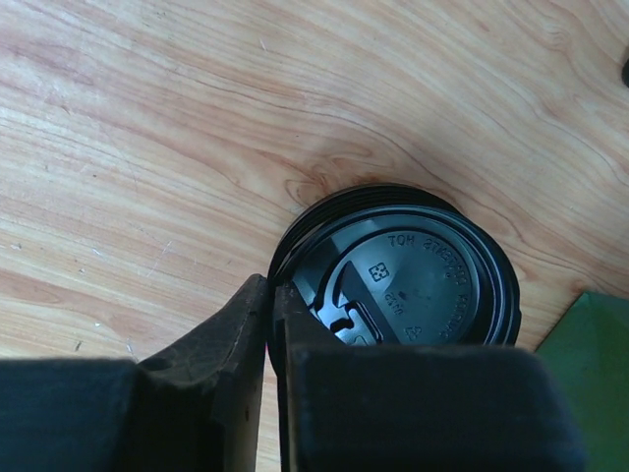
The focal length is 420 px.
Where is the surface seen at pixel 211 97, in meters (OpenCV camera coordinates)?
(-0.038, -0.051, 0.152)

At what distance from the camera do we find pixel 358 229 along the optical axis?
0.507 feet

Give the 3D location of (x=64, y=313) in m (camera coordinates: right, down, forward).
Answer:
(-0.116, 0.036, 0.187)

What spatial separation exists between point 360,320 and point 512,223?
8.8 cm

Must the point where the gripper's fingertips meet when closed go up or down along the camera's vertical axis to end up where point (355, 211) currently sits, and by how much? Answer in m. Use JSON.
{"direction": "up", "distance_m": 0.026}

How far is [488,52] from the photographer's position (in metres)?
0.159

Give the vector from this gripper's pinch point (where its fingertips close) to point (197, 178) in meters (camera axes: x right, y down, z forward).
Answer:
(-0.031, -0.040, 0.017)

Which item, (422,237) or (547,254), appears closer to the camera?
(422,237)

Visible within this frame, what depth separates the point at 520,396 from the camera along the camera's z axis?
34 millimetres

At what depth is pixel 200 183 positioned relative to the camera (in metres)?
0.167

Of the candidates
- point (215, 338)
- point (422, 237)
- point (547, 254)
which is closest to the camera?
point (215, 338)

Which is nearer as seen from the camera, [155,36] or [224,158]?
[155,36]

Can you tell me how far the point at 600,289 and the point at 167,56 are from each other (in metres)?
0.234

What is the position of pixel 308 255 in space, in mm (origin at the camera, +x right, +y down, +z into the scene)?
(-3, 7, 154)

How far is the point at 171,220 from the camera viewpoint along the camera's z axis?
0.173 metres

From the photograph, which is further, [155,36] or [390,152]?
[390,152]

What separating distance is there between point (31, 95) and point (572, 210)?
229 mm

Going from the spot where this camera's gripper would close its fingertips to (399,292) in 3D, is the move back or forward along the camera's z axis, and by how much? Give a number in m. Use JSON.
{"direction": "forward", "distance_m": 0.019}

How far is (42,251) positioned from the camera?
17.1cm

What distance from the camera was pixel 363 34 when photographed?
0.149m

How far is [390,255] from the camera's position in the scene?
0.162 m

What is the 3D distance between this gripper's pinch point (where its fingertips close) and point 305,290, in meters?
0.015

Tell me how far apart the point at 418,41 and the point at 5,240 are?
0.593 feet

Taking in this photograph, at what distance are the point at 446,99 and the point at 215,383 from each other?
14.3 cm

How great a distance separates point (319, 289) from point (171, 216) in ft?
0.225

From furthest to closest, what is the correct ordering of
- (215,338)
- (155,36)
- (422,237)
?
1. (422,237)
2. (155,36)
3. (215,338)

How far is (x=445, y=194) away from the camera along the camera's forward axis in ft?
0.609
